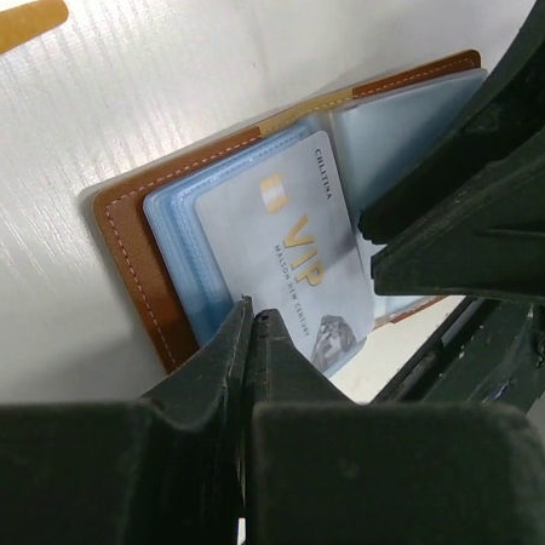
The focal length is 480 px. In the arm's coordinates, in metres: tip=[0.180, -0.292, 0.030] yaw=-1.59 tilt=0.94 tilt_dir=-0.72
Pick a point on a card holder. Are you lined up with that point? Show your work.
Card holder: at (118, 205)
Where the gripper would land, going straight down: (231, 308)
Gap right in the image: about -0.039 m
Gap up in the image: about 0.038 m
Image right, in the arm's axes = (cos(yaw), sin(yaw)) = (cos(-1.59), sin(-1.59)) = (-0.019, -1.000)
Image up, in the arm's axes = (-sin(yaw), cos(yaw)) = (1.000, -0.019)
Move = gap right * image right + gap up * image up = -0.039 * (-0.019, -1.000) + 0.038 * (1.000, -0.019) = (0.039, 0.038) m
Goal = tip + move = (0.180, -0.292) + (0.039, 0.038) = (0.219, -0.254) m
Length of the move = sqrt(0.039^2 + 0.038^2) = 0.054 m
Lined up (within 0.02 m)? 0.054 >= 0.02, so no
